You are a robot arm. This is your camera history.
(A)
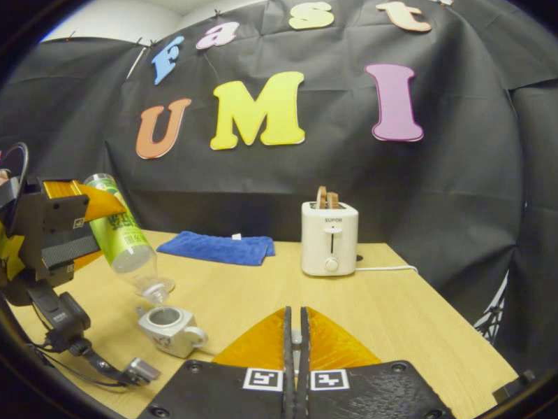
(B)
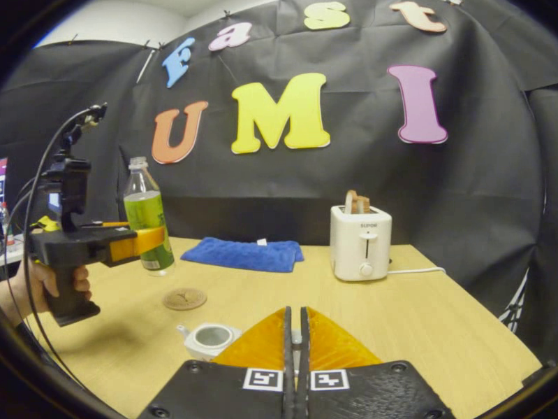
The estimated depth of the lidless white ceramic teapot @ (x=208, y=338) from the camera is 22 cm.
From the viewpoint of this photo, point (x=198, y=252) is 67 cm away.
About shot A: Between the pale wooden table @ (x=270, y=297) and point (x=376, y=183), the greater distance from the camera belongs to point (x=376, y=183).
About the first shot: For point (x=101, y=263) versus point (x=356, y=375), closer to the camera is point (x=356, y=375).
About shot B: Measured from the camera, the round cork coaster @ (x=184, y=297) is 41 cm away.
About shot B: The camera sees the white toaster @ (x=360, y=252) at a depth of 46 cm.
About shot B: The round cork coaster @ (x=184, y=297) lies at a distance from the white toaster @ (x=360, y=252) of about 39 cm.
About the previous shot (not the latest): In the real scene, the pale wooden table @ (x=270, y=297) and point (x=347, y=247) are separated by 21 cm, point to point.
